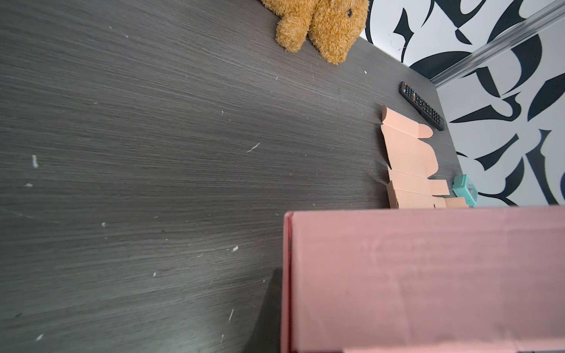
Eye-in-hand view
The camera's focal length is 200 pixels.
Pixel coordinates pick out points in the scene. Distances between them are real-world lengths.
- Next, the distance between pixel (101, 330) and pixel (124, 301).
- 2.0 cm.
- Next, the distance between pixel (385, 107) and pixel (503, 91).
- 47.1 cm.
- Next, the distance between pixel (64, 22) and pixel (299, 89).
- 27.5 cm.
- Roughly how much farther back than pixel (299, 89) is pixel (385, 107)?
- 9.6 cm.
